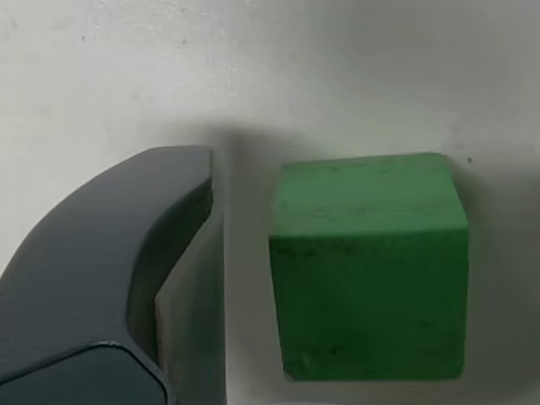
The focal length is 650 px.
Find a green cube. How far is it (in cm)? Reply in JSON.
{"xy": [369, 267], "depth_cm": 12.3}
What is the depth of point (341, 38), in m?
0.146
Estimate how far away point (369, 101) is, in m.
0.152
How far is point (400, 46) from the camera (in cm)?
14.5
